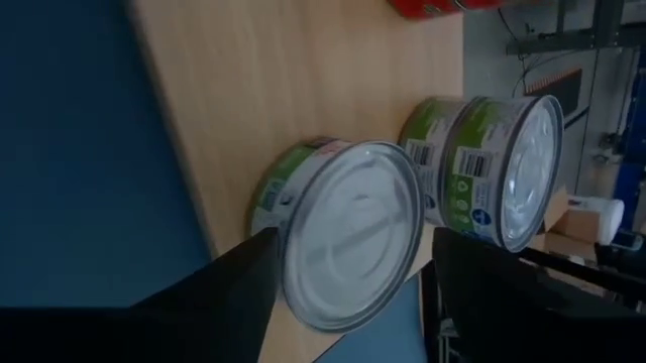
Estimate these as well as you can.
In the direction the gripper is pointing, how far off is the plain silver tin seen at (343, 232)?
1.7 cm
